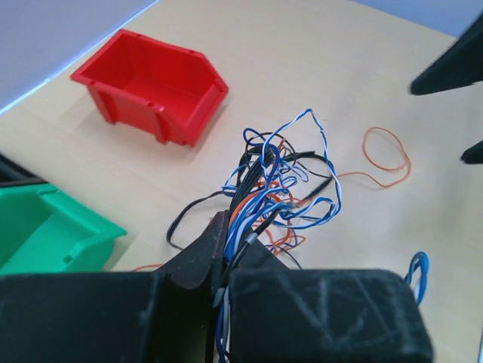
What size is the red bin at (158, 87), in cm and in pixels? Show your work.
True size: about 18.8 cm
Edge pixels: (86, 61), (215, 110)
Apparent size = sqrt((215 - 86)^2 + (110 - 61)^2) = 138 px
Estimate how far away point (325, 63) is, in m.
0.538
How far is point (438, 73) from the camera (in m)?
0.255
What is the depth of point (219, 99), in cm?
44.0
